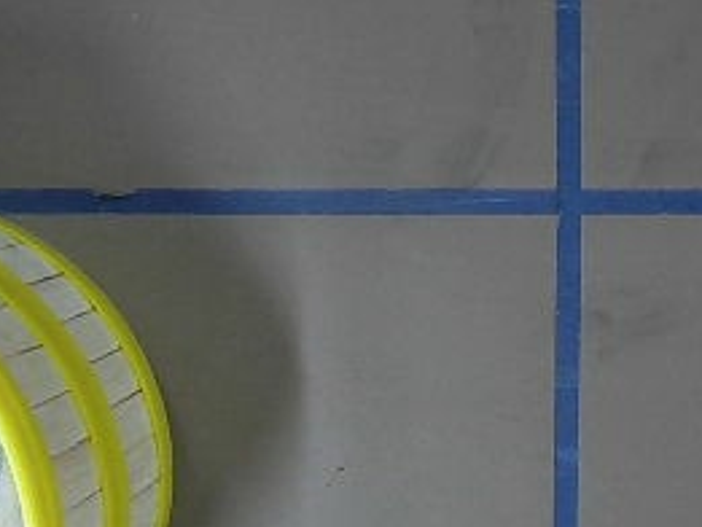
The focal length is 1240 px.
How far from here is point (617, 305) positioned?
0.49 m

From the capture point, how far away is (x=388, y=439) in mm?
510

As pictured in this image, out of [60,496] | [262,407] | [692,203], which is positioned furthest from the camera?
[262,407]

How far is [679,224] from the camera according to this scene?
486mm

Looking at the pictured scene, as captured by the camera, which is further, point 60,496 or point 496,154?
point 496,154

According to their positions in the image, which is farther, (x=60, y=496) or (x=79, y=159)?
(x=79, y=159)

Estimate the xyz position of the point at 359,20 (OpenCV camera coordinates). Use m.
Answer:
(0.004, -0.096, 0.499)

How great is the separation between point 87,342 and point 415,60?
16.4cm

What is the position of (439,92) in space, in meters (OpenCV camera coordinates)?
(0.035, -0.068, 0.497)

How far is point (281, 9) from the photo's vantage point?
1.652 ft

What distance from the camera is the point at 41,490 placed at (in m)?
0.41

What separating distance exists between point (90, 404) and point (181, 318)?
0.07 metres

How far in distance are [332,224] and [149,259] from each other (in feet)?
0.24

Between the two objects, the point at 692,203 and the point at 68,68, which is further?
the point at 68,68

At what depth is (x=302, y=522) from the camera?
0.52 metres

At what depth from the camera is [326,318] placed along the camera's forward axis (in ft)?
1.67

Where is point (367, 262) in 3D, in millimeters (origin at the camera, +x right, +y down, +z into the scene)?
(7, -1, 506)

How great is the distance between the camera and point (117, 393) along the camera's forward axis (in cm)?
47.6

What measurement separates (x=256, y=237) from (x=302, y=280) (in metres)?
0.03

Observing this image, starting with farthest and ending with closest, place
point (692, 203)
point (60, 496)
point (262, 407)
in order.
point (262, 407), point (692, 203), point (60, 496)

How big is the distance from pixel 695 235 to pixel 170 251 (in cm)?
21.1

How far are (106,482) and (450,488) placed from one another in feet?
0.46

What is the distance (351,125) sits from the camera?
0.50m
